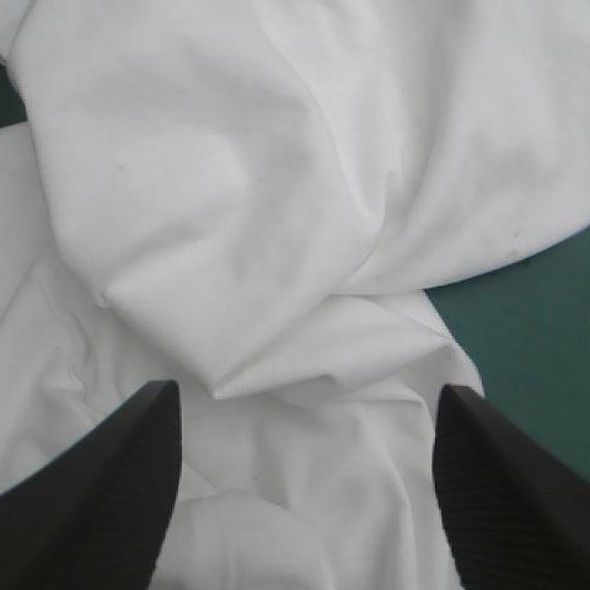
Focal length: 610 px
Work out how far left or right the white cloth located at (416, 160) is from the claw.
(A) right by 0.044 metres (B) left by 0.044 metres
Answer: A
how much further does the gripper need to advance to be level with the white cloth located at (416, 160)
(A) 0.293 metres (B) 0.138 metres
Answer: B
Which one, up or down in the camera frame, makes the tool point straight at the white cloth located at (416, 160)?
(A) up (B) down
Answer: A
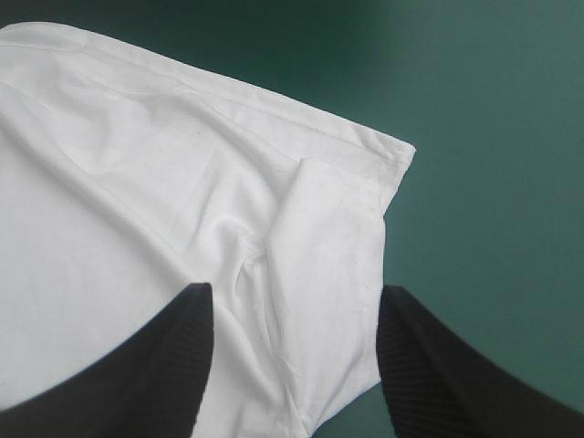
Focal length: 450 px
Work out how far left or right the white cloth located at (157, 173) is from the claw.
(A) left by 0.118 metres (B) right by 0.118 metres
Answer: A
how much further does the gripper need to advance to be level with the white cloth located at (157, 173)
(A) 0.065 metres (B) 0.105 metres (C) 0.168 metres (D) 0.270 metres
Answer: D
